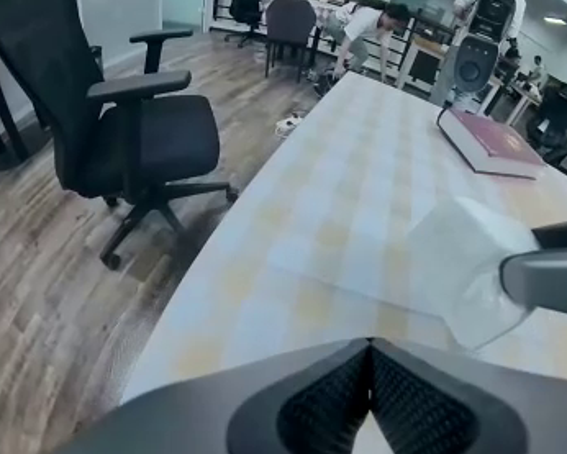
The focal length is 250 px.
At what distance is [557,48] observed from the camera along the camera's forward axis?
1857mm

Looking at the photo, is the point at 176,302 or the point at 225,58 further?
the point at 225,58

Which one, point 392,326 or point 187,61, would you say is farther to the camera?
point 187,61

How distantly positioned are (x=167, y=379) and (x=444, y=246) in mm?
207

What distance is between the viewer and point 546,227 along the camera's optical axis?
0.109 metres

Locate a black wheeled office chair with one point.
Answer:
(112, 128)

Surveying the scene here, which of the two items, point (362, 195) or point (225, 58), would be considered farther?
point (225, 58)

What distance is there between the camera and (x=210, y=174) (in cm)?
140.6

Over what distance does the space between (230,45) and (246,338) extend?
3.867 metres

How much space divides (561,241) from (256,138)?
1709 millimetres

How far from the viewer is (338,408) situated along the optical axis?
0.080 m

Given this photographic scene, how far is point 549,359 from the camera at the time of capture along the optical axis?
149 mm

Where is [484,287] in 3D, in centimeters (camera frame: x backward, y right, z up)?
(-10.7, 11.1, -3.7)

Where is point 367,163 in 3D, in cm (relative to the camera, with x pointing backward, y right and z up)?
(-33.7, 11.8, 9.4)

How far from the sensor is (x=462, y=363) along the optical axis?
0.065m

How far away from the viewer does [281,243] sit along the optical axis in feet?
0.781

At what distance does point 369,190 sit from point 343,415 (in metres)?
0.262

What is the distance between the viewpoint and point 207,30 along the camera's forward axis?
336.1 cm
